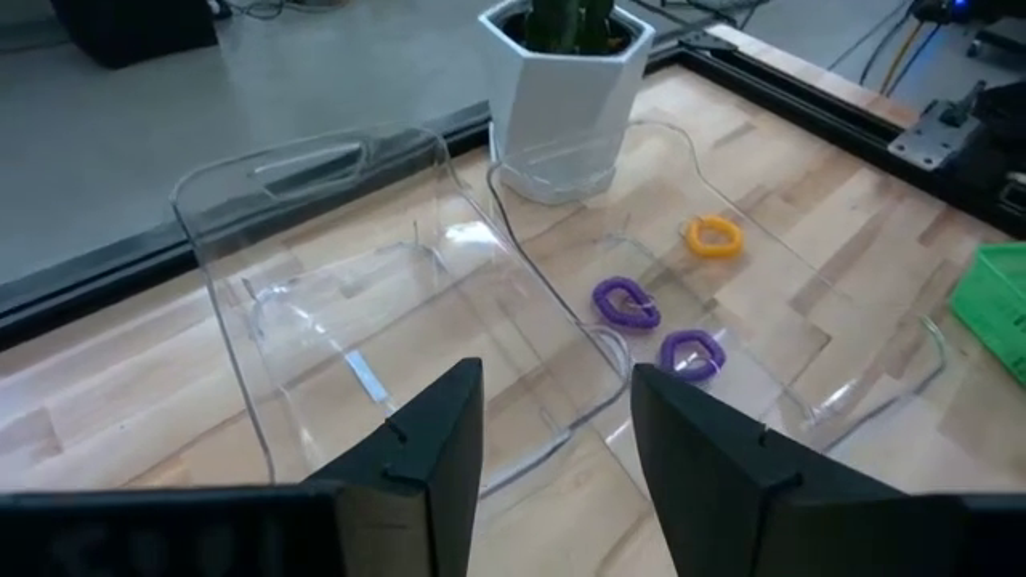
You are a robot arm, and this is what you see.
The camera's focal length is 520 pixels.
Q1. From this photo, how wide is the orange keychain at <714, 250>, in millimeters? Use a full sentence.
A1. The width across the orange keychain at <714, 250> works out to 54mm.

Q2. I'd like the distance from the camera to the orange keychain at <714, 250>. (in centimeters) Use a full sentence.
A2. The orange keychain at <714, 250> has a depth from the camera of 45.7cm.

